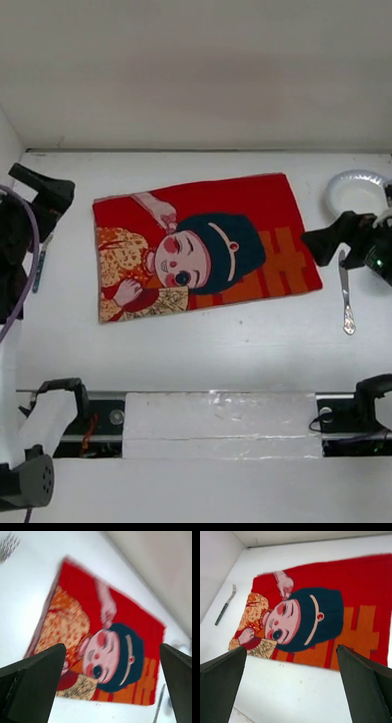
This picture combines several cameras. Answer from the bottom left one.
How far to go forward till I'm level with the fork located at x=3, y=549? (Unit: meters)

Approximately 0.262m.

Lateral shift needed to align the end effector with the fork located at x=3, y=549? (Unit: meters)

Left by 0.239m.

